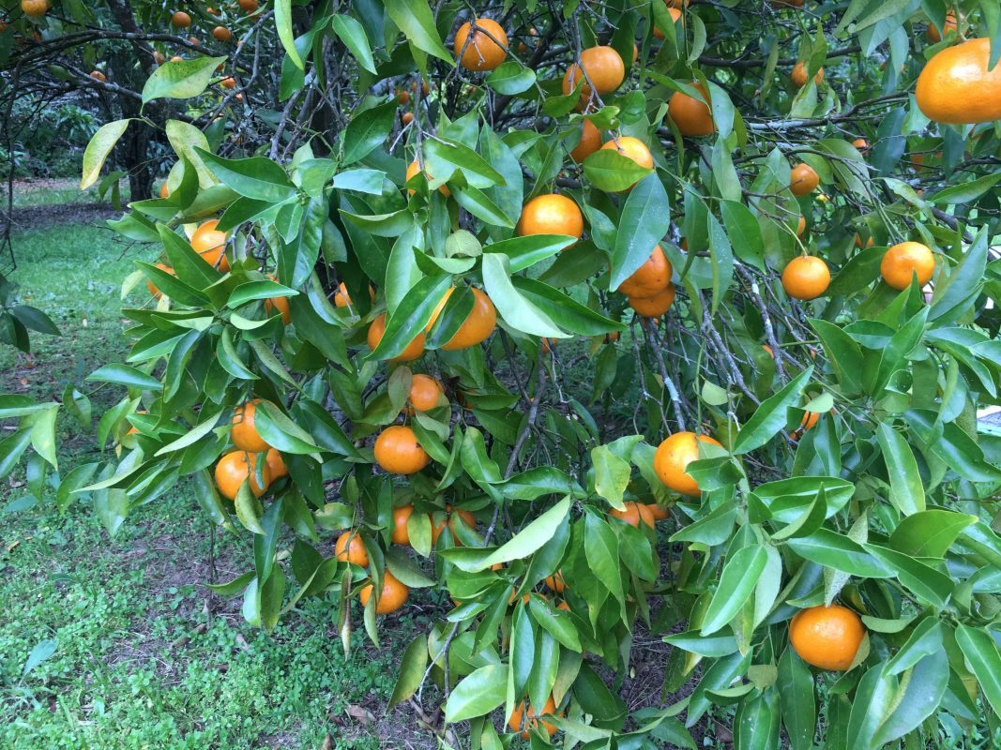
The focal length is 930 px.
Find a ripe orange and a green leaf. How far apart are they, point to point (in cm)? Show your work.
Ripe orange: pixel (826, 636), depth ≈ 78.4 cm
Green leaf: pixel (639, 226), depth ≈ 81.2 cm
Offset across the image ≈ 38.4 cm
Depth offset = 81.2 − 78.4 = 2.8 cm
Total distance = √(offset across the image² + depth offset²) = √(38.4² + 2.8²) = 38.5 cm
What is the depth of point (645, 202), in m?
0.819
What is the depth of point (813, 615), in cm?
79.9
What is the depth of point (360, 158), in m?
0.813
